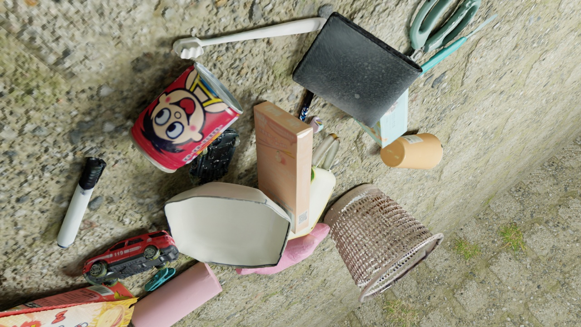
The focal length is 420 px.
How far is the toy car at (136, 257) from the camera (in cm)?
55.5
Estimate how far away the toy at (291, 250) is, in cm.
80.1
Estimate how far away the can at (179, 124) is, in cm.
40.4
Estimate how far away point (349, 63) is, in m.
0.468
